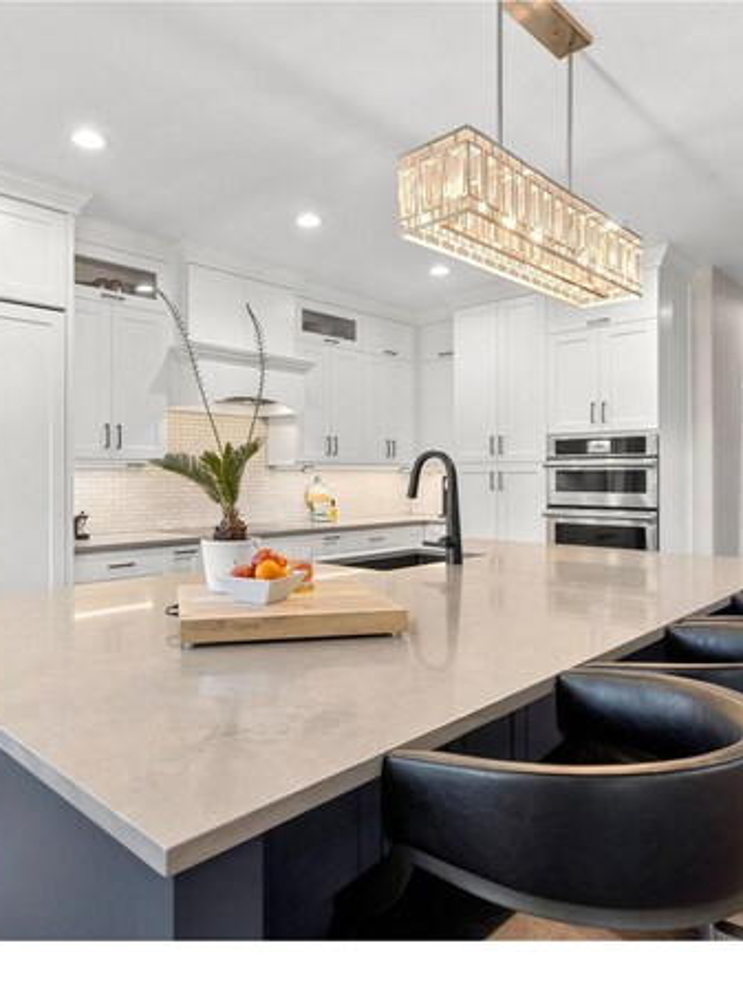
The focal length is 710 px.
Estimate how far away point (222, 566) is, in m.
1.576
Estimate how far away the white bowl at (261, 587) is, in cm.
144.3
